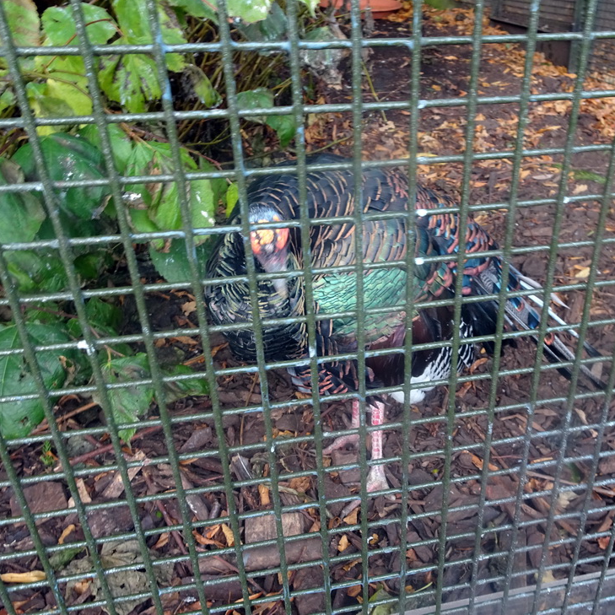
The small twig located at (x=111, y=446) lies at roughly 0.979 m from the camera.
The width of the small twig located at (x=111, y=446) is 0.008 m.
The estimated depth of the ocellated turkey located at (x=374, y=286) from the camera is 1.106 m.
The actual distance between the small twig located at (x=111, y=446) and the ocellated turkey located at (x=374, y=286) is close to 0.392 m.
